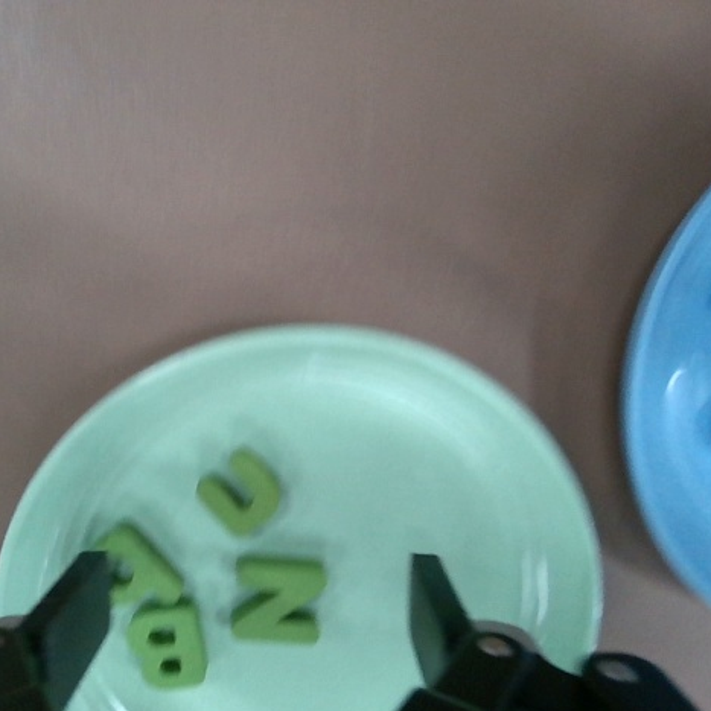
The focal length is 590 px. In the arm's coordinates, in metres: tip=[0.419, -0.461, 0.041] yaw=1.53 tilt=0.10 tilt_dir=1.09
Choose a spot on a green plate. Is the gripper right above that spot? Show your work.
Green plate: at (401, 452)
Where the gripper would land: (254, 533)
Error right in the image ~ 0.052 m
Error up in the image ~ 0.028 m
Image right, in the arm's axes = (cos(yaw), sin(yaw)) = (cos(1.53), sin(1.53)) = (0.041, 0.999)
Image up, in the arm's axes = (-sin(yaw), cos(yaw)) = (-0.999, 0.041)
Move = error right * image right + error up * image up = 0.052 * (0.041, 0.999) + 0.028 * (-0.999, 0.041) = (-0.026, 0.053) m
New position = tip + move = (0.419, -0.461) + (-0.026, 0.053) = (0.393, -0.408) m
Distance to move = sqrt((-0.026)**2 + 0.053**2) = 0.059 m
Lined up (within 0.02 m)? 0.059 >= 0.02, so no
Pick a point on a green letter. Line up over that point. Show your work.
Green letter: at (288, 582)
Where the gripper would land: (254, 533)
Error right in the image ~ 0.012 m
Error up in the image ~ -0.015 m
Image right, in the arm's axes = (cos(yaw), sin(yaw)) = (cos(1.53), sin(1.53)) = (0.041, 0.999)
Image up, in the arm's axes = (-sin(yaw), cos(yaw)) = (-0.999, 0.041)
Move = error right * image right + error up * image up = 0.012 * (0.041, 0.999) + (-0.015) * (-0.999, 0.041) = (0.015, 0.011) m
New position = tip + move = (0.419, -0.461) + (0.015, 0.011) = (0.434, -0.450) m
Distance to move = sqrt(0.015**2 + 0.011**2) = 0.019 m
Lined up before moving (within 0.02 m)? 0.019 < 0.02, so yes
